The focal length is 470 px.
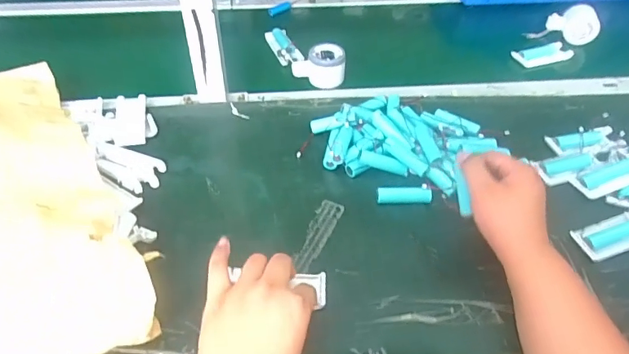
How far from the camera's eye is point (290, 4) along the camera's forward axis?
3.056 ft

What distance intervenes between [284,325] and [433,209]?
271 mm

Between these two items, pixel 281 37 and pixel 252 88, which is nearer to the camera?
pixel 281 37

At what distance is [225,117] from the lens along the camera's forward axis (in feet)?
2.25

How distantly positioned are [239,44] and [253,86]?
118mm

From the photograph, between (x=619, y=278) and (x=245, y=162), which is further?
(x=245, y=162)

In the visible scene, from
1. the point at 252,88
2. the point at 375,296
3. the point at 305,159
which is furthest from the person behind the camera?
the point at 252,88

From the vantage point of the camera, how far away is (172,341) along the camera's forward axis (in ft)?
1.47

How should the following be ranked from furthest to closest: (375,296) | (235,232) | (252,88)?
1. (252,88)
2. (235,232)
3. (375,296)

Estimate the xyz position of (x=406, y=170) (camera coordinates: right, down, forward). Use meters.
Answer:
(0.118, -0.009, 0.602)

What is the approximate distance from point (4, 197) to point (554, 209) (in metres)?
0.61

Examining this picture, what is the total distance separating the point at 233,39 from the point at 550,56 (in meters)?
0.72

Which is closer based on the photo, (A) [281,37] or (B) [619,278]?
(B) [619,278]

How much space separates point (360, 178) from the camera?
61.6 cm

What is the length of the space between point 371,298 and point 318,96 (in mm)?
340

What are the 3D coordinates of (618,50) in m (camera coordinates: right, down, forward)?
(0.709, -0.296, 1.094)

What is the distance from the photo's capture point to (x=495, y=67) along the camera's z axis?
1040 millimetres

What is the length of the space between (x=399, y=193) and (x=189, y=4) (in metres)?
0.35

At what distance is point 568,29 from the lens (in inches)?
33.76

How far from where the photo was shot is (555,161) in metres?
0.64

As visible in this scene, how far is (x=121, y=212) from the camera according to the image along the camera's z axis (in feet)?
1.72

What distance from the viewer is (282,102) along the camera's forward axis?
699 millimetres

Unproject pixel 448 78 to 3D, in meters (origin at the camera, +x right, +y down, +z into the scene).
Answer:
(0.309, -0.228, 1.085)
